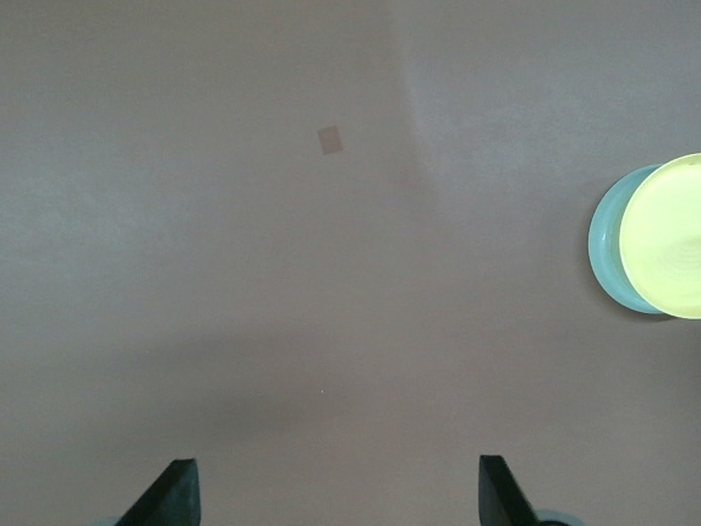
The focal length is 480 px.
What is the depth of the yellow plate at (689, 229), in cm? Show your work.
True span: about 18.1 cm
Opposite edges: (688, 155), (688, 317)
Apparent span = 317 - 155 = 162 px
Distance = focal length * true span / apparent span = 480 * 18.1 / 162 = 53.6 cm
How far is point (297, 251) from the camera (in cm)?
57.2
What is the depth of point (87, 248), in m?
0.57
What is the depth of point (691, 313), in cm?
53.7
